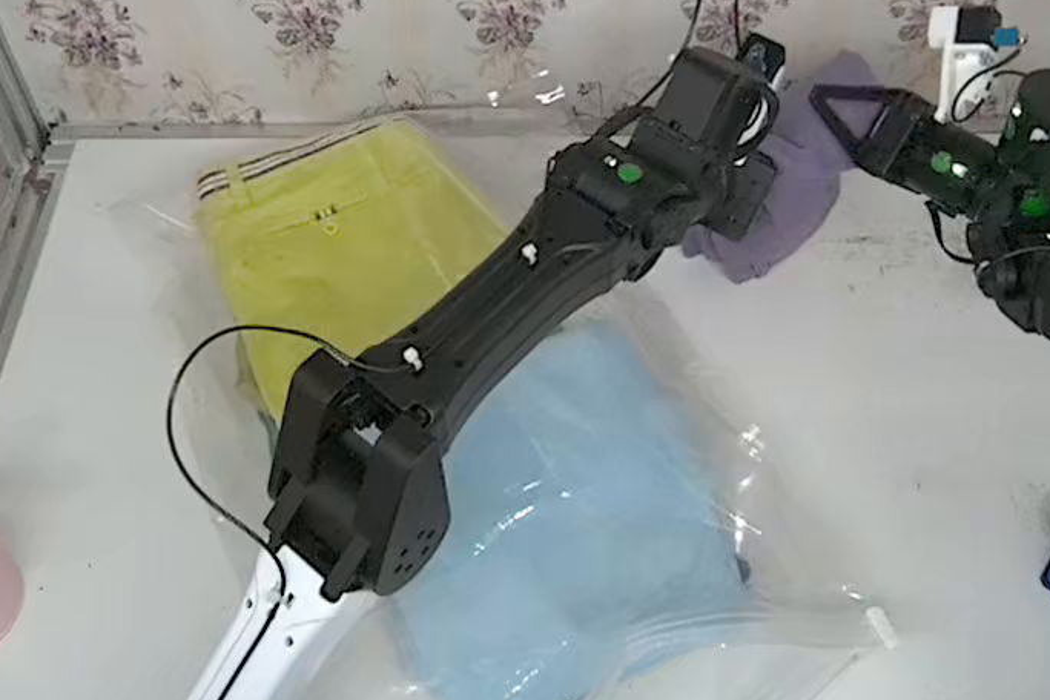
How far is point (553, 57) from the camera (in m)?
1.20
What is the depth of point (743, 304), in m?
1.09
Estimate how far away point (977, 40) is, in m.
0.83
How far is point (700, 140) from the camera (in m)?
0.74
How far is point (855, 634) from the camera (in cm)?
80.0
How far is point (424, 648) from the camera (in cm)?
82.5
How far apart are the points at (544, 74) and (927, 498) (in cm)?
57.0
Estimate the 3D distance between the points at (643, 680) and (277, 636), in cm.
33.4
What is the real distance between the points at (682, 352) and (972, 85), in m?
0.35
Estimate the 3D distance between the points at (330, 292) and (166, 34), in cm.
38.1
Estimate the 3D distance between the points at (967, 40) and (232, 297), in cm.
65.1
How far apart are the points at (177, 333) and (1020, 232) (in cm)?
69.5
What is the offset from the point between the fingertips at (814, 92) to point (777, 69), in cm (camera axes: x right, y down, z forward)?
-4.4, -0.9, -6.6
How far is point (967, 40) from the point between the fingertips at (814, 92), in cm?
12.3
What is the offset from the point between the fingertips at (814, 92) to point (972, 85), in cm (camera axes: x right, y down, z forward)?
9.0, 0.7, -9.8
